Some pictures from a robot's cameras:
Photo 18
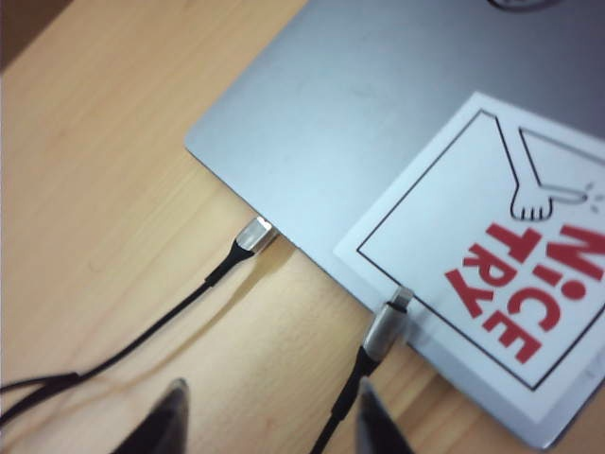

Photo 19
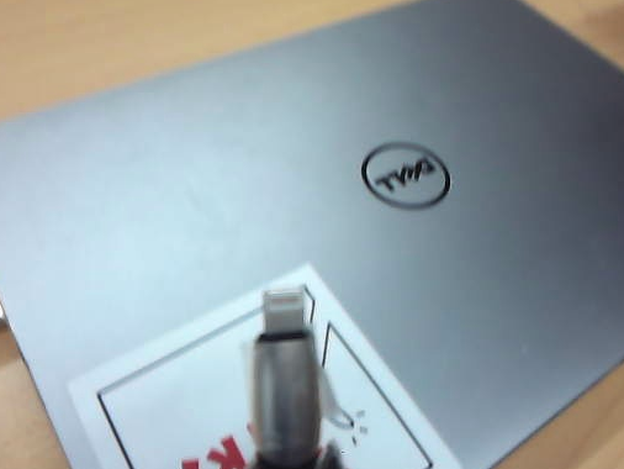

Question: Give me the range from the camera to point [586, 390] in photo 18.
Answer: ~121 millimetres

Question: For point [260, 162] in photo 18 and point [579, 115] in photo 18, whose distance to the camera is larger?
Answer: Point [260, 162] in photo 18

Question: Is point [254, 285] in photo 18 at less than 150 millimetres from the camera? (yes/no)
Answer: No

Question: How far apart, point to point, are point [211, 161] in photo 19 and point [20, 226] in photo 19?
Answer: ~77 millimetres

